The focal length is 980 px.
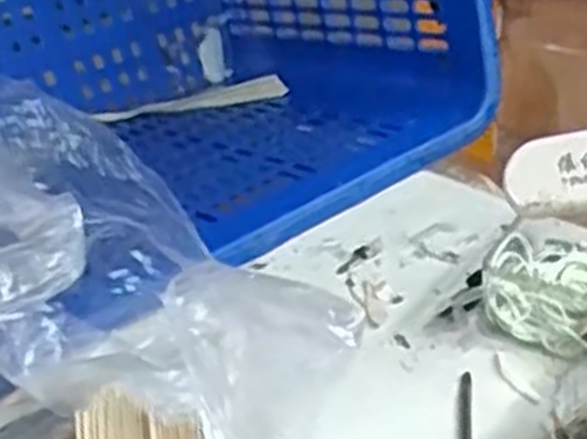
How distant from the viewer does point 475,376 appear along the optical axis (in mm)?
559

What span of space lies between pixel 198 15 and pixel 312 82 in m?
0.168

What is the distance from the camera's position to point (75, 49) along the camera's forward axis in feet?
3.296

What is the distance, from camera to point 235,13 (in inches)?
39.97

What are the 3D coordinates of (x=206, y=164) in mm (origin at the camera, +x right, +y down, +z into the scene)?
(-74, -47, 834)

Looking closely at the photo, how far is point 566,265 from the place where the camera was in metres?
0.606

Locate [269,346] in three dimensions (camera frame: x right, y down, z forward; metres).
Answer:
(-0.011, 0.062, 0.478)

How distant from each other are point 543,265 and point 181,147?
373 mm

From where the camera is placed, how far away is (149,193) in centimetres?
51.2

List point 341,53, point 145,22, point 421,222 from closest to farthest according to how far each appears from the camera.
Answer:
point 421,222 → point 341,53 → point 145,22

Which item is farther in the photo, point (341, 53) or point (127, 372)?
point (341, 53)

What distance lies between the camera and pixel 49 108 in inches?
20.01

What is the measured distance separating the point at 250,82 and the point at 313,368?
0.517m

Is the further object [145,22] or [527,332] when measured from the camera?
[145,22]

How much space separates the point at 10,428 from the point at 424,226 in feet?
1.010

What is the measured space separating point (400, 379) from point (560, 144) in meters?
0.268

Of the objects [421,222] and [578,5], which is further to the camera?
[578,5]

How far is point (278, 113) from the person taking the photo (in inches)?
35.64

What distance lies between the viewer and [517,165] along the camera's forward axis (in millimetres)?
334

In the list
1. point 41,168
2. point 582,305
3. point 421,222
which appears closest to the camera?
point 41,168

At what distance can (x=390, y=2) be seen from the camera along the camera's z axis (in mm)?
817

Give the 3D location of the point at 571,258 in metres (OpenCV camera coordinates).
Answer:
(0.179, 0.025, 0.622)

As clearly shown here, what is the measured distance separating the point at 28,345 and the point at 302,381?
156mm
